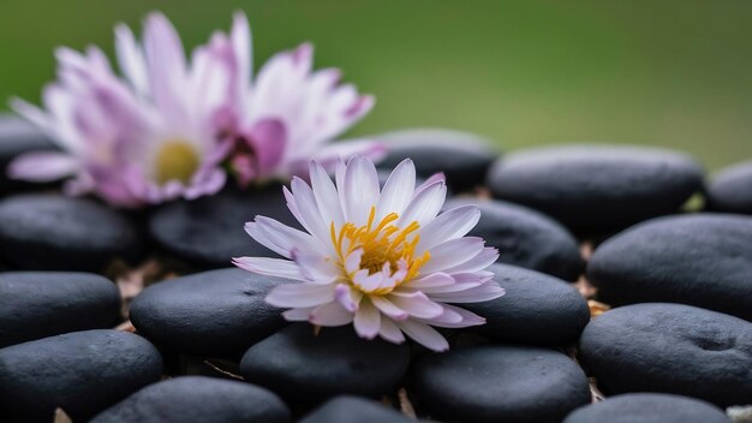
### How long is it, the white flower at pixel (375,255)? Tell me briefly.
6 centimeters, roughly.

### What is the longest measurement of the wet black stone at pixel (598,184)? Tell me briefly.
around 6 centimeters

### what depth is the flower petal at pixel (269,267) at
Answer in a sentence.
I'd say 30 centimeters.

